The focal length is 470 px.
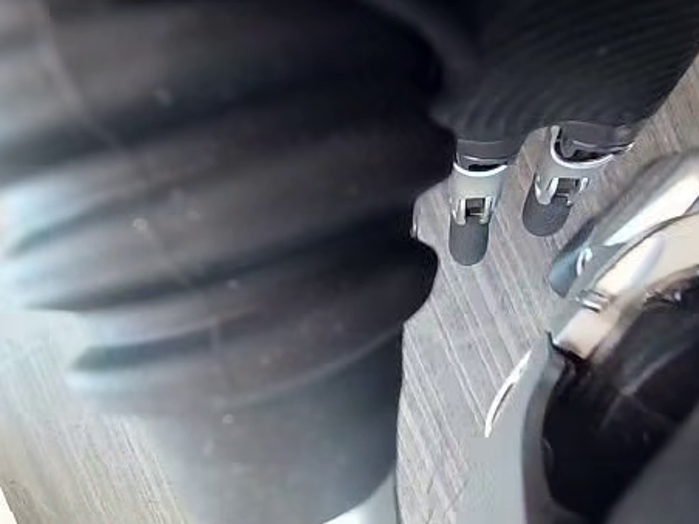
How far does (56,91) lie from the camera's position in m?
0.05

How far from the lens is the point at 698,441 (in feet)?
0.31

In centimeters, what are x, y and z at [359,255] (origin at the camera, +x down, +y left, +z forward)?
(-0.1, -0.1, 6.0)

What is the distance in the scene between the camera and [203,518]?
6.2 centimetres

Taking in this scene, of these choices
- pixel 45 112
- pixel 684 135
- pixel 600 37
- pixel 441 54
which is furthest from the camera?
pixel 684 135

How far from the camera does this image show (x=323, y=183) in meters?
0.06

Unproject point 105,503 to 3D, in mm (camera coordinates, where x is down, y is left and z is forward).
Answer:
(602, 608, 1098)

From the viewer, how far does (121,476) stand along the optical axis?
1.04 metres

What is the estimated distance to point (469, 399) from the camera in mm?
650

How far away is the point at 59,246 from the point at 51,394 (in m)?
1.31

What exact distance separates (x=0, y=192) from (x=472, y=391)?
65.8 centimetres

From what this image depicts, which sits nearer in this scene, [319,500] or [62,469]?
[319,500]

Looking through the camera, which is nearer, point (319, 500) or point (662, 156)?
point (319, 500)

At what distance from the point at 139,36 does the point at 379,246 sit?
35 millimetres

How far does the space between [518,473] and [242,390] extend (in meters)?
0.08

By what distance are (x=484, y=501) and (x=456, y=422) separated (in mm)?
590

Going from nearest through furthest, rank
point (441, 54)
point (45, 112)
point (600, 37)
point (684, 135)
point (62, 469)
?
1. point (45, 112)
2. point (441, 54)
3. point (600, 37)
4. point (684, 135)
5. point (62, 469)

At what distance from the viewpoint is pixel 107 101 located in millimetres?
47

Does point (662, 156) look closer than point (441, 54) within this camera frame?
No

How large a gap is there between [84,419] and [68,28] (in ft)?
4.12

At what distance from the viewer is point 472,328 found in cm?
63.2

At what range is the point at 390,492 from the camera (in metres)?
0.07

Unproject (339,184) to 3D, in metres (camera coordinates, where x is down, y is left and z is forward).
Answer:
(-0.009, 0.001, 0.057)
